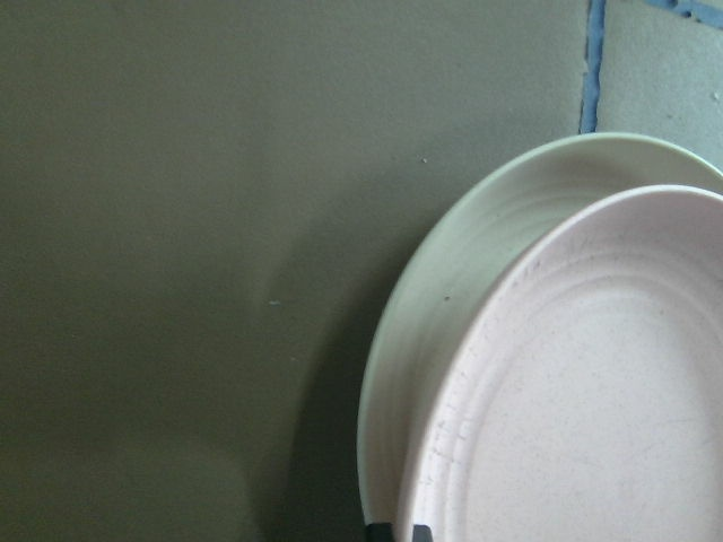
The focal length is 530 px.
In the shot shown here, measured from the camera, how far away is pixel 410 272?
208mm

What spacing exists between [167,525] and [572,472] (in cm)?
15.0

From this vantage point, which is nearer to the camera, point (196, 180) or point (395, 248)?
point (196, 180)

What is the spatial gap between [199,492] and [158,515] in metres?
0.015

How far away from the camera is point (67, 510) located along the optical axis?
0.568 feet

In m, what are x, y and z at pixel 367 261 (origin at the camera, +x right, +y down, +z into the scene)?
(0.002, -0.005, 0.208)

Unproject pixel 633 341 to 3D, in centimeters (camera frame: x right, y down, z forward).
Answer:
(11.0, 2.7, 21.3)

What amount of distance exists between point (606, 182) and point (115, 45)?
0.663ft

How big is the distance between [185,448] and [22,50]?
0.471 ft

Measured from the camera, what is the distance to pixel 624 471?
208mm

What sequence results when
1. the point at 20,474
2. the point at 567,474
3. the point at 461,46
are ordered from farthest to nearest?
the point at 461,46, the point at 567,474, the point at 20,474

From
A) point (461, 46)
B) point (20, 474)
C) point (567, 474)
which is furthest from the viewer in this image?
point (461, 46)

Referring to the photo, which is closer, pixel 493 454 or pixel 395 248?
pixel 493 454

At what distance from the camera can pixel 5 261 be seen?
6.60 inches

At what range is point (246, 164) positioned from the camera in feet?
0.631

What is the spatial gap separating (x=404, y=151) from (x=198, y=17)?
0.091 m

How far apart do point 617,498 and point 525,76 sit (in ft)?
0.594

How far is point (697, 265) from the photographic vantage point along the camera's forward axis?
0.211 meters

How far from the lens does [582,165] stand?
0.745 feet

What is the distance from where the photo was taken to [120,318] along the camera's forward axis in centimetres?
17.9

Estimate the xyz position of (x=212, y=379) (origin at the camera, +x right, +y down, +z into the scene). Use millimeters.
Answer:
(-53, 38, 189)

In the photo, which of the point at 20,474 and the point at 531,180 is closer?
the point at 20,474

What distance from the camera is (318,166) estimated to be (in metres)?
0.202
